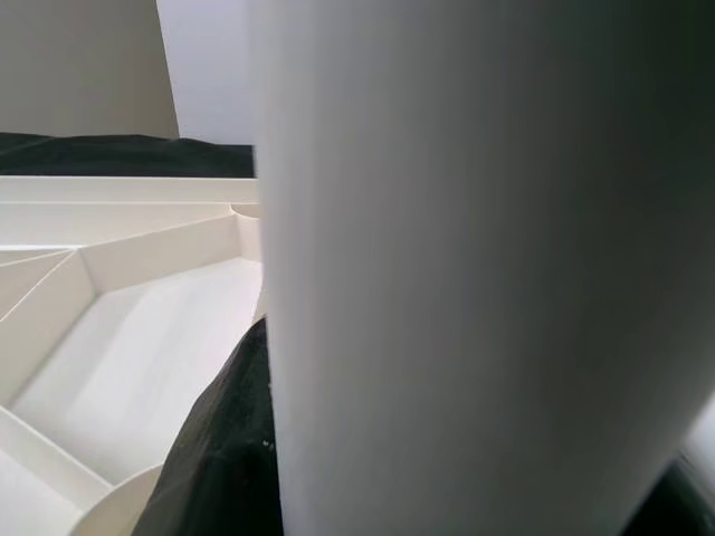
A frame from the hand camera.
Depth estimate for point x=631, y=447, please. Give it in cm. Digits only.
6.2

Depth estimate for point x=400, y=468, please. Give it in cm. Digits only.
6.1

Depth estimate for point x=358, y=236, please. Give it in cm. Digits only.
5.6

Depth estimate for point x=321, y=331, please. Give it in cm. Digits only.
6.2

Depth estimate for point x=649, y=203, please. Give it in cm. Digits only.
4.9

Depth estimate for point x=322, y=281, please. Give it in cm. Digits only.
6.1

